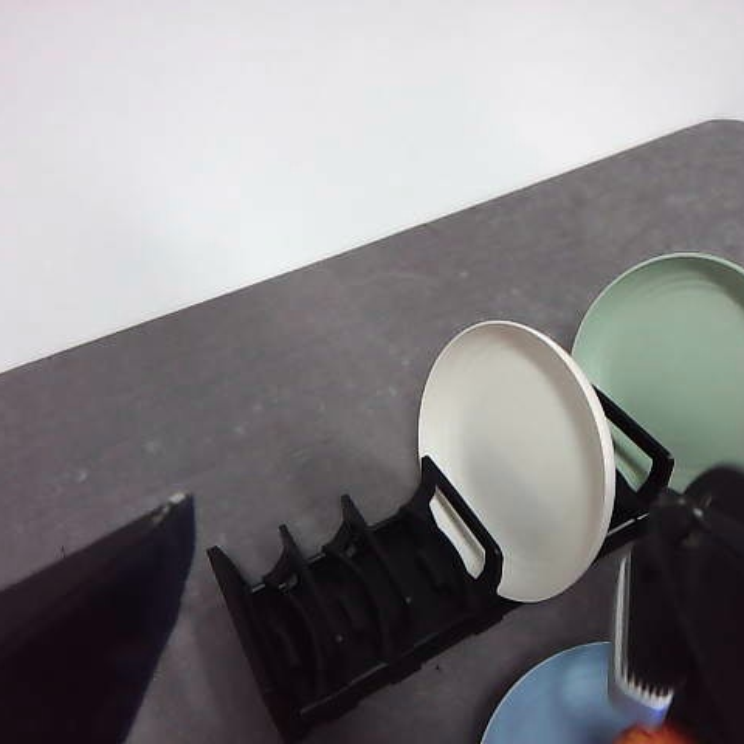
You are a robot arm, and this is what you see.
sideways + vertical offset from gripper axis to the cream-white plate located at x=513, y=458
Move the gripper 66 mm to the right and 172 mm down.

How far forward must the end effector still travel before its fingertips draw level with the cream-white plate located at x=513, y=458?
About 356 mm.

